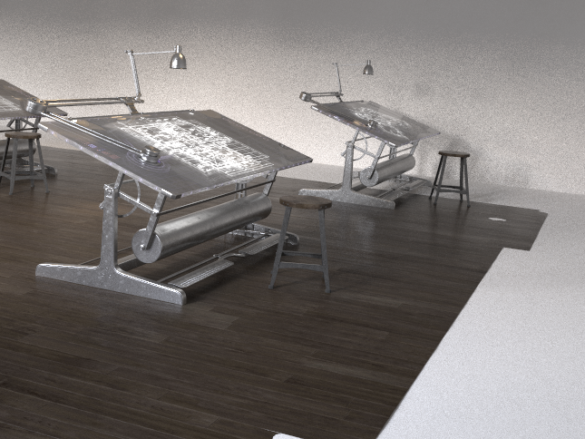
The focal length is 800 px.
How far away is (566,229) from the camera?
7277 mm

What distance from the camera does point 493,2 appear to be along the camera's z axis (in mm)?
9546

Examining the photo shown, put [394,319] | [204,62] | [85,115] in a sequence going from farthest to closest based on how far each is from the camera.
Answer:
1. [85,115]
2. [204,62]
3. [394,319]

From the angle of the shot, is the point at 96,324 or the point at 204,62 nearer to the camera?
the point at 96,324

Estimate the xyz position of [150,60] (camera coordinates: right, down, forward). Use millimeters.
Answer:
(-2031, -2270, 11357)

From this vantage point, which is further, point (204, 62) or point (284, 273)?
point (204, 62)

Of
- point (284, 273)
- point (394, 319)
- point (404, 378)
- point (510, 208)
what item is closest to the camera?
point (404, 378)

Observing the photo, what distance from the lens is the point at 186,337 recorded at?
3.84 m

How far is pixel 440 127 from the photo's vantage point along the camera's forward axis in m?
10.0

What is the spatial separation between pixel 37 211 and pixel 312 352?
343 centimetres

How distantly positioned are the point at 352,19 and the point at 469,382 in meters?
7.38

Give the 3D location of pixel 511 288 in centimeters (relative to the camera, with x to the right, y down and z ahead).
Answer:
(139, 44, 516)

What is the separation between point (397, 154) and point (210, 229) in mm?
5680

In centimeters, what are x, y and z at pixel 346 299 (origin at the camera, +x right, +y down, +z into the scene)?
(31, 46, 464)

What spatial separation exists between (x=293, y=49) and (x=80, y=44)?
11.1ft

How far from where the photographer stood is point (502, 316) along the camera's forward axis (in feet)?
15.0

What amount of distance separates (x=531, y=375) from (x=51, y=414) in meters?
2.12

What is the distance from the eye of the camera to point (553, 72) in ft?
30.9

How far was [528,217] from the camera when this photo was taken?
776 cm

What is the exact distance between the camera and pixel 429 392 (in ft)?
11.3

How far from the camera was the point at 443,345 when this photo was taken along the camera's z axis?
402cm

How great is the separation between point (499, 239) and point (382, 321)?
265cm

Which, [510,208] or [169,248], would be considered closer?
[169,248]
